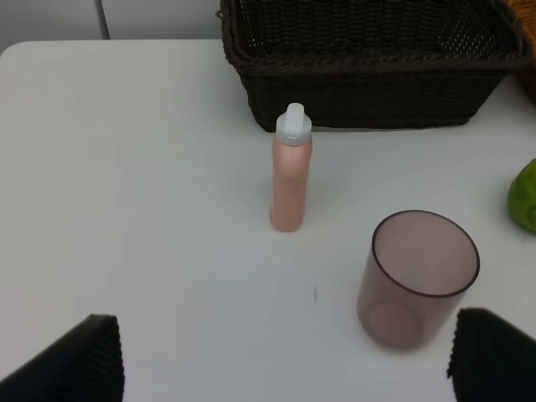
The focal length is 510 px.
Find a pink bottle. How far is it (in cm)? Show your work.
Position in the image: (291, 176)
Edges: (272, 167), (308, 168)
Apparent size = √((308 - 272)² + (168 - 167)²) = 36 px
Physical size ≈ 3.0 cm
Depth = focal length × physical size / apparent size = 510 × 3.0 / 36 = 42.5 cm
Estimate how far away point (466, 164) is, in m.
0.537
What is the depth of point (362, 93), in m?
0.508
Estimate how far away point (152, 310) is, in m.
0.416
